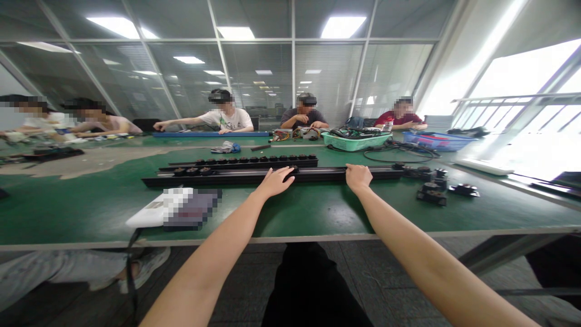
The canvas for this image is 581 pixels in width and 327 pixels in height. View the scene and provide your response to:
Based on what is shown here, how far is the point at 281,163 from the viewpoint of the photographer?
1.986 ft

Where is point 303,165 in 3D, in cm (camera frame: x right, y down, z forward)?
(4.8, -1.8, 61.0)

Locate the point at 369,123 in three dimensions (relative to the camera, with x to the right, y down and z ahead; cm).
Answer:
(129.1, -100.9, 239.1)

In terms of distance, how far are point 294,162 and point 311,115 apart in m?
1.405

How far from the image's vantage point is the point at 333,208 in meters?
0.369

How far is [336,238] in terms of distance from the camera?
28.0 cm

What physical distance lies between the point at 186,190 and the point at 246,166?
230mm

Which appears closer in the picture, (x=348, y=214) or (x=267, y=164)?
(x=348, y=214)

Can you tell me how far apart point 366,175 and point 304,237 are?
0.895 ft

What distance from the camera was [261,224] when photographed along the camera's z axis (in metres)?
0.311

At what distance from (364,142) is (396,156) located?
20.3 centimetres

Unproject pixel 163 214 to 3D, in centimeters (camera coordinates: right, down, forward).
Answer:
(-26.9, 12.7, 29.4)

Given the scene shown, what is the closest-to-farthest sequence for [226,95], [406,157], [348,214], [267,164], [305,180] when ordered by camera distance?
[348,214], [305,180], [267,164], [406,157], [226,95]

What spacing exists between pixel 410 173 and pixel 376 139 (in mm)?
519

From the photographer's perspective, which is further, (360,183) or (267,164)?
(267,164)

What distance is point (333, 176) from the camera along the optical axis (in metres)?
0.529

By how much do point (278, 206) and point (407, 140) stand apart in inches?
44.99

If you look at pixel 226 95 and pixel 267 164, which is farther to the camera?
pixel 226 95

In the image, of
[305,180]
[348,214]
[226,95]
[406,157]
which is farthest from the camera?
[226,95]

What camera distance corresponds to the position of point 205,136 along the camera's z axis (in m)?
1.353

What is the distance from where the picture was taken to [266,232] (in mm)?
294

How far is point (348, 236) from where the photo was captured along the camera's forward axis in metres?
0.285

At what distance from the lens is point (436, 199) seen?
1.251 ft
